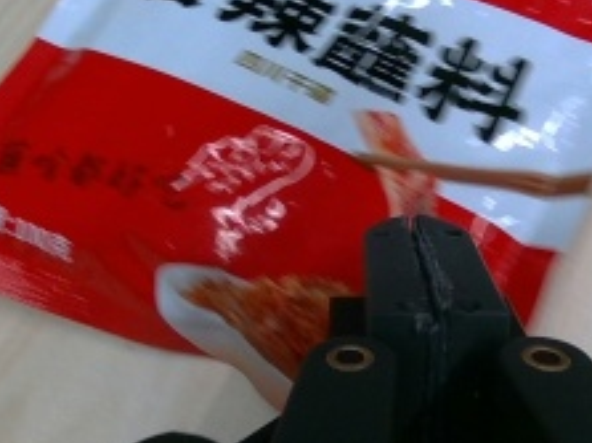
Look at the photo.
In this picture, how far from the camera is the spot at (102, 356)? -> Its depth is about 150 mm.
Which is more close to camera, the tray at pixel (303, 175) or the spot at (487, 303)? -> This photo doesn't show any tray.
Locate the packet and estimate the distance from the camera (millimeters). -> (330, 70), 150 mm
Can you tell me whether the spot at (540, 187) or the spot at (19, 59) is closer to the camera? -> The spot at (540, 187) is closest.
